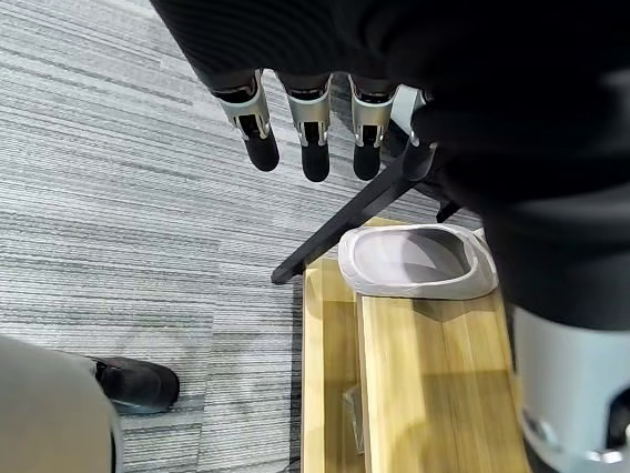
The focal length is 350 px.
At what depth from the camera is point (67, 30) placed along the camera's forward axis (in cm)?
73.1

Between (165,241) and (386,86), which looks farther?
(165,241)

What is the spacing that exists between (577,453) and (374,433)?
33.1cm

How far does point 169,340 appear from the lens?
590 millimetres

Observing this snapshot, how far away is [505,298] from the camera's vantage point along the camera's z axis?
0.064 m

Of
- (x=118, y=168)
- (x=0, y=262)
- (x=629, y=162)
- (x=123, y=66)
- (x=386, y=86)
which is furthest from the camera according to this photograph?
(x=123, y=66)

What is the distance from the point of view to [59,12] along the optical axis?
0.736 metres

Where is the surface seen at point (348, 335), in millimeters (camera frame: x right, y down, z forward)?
(59, 173, 594)

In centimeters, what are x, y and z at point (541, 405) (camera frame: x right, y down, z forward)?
(4.3, 3.2, 6.3)

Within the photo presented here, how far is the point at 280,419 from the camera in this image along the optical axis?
611 millimetres

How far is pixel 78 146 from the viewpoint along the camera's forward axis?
662 millimetres

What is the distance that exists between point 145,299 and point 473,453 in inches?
20.95

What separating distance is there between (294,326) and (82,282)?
0.360 metres

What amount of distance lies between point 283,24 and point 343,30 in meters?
0.013

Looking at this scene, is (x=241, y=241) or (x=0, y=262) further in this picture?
(x=241, y=241)

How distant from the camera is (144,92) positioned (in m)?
0.753

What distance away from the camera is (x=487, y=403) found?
1.362 feet

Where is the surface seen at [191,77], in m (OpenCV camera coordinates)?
(-0.275, -0.356, 0.812)

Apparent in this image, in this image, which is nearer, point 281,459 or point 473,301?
point 473,301

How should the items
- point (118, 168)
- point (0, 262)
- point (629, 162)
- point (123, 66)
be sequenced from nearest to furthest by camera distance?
point (629, 162) < point (0, 262) < point (118, 168) < point (123, 66)

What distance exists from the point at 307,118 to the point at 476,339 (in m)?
0.407

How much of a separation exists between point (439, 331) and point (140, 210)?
21.76 inches

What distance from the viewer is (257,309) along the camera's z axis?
0.670 meters
